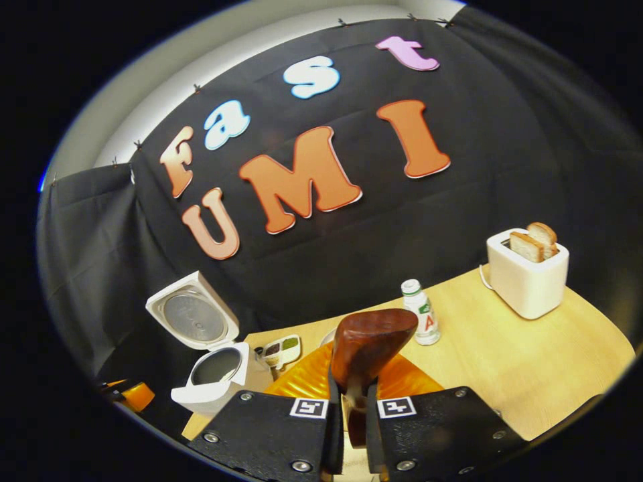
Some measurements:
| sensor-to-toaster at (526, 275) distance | 26.8 cm |
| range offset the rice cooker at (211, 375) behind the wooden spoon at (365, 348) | 40.5 cm |
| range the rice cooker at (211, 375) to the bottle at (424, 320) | 63.6 cm |
